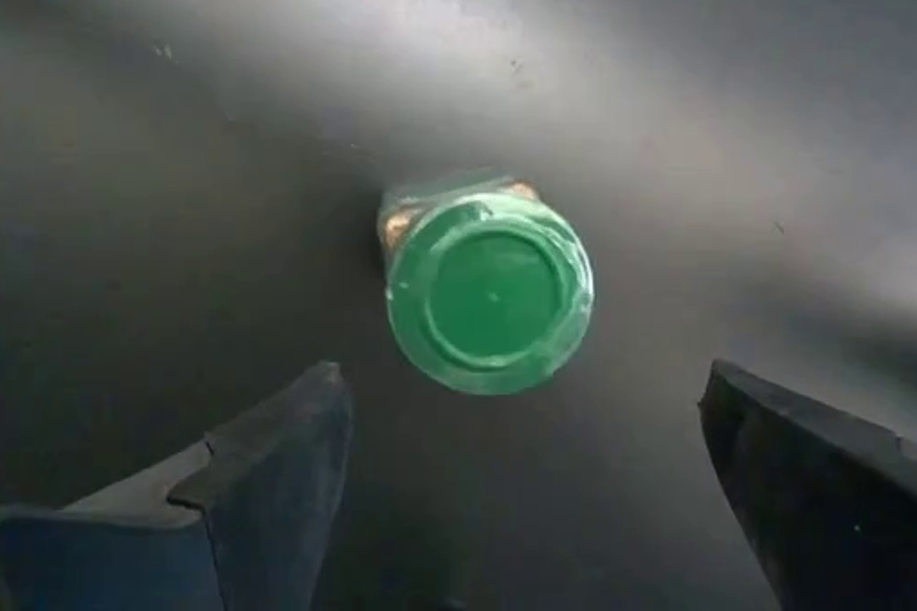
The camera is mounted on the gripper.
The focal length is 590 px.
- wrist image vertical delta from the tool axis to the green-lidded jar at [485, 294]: 1.3 centimetres up.
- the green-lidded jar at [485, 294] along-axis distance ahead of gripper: 1.8 centimetres.
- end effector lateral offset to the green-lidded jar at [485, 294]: 0.7 centimetres left.
